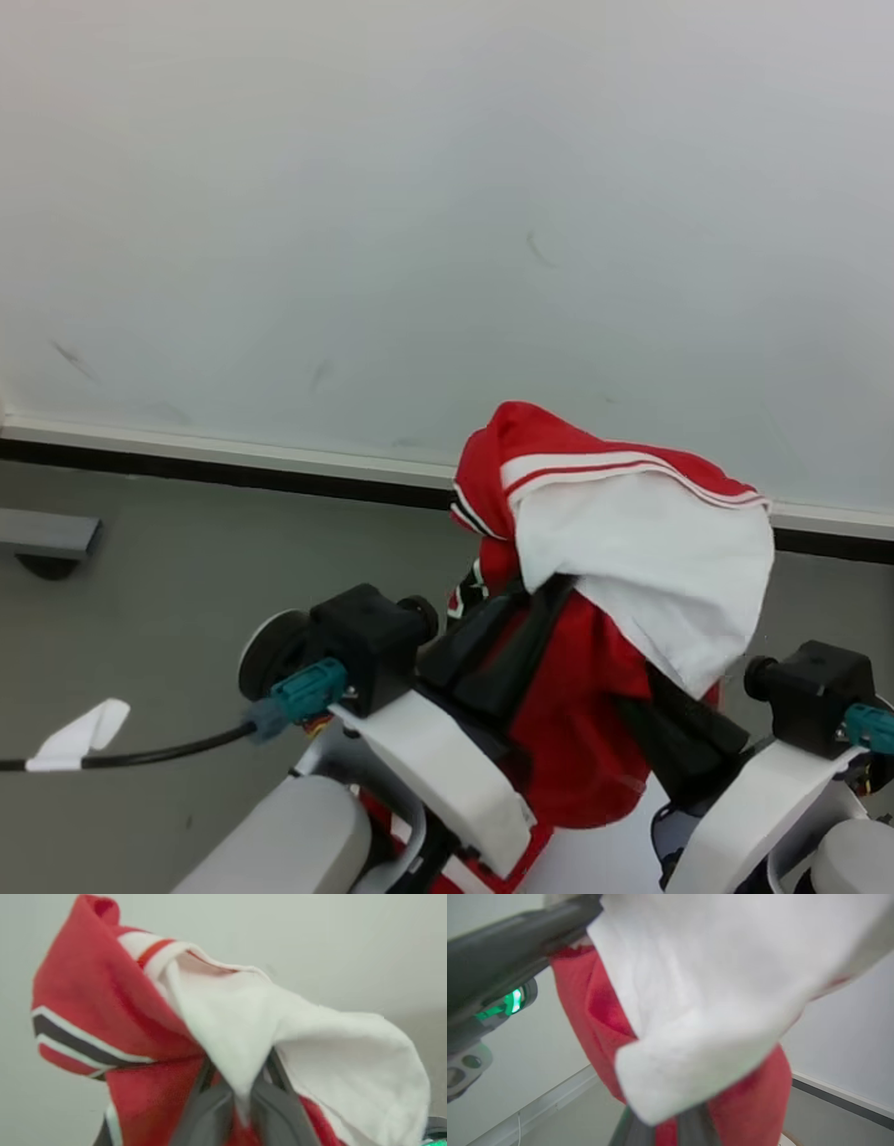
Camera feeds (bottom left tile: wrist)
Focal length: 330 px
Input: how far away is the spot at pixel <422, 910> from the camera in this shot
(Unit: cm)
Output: 81.0 centimetres
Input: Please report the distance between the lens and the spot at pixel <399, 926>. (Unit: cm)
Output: 79.5 centimetres
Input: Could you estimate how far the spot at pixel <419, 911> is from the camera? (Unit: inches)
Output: 31.7 inches
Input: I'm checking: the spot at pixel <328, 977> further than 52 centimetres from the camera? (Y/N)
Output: Y
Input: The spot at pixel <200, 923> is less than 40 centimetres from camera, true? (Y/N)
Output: N
